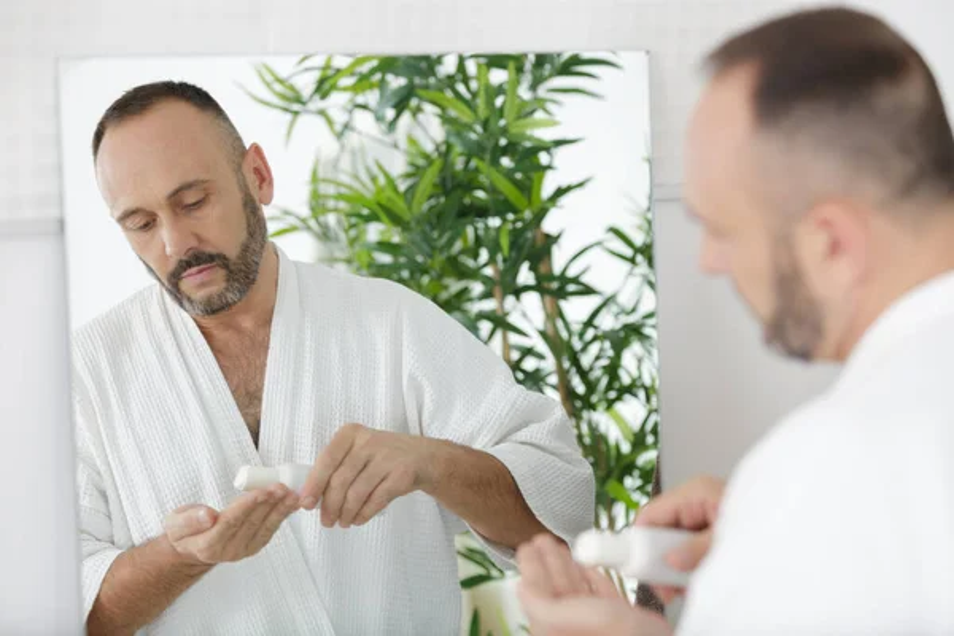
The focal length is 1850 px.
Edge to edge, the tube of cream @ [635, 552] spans 5cm.
